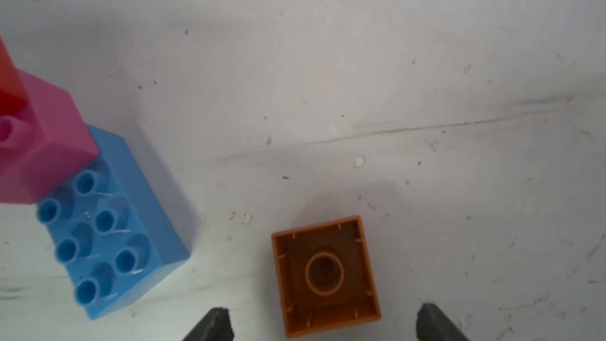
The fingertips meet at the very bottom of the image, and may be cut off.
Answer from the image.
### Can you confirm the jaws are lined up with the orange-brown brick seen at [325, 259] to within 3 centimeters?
Yep

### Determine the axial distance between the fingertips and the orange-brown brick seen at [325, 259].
Around 1.4 centimeters

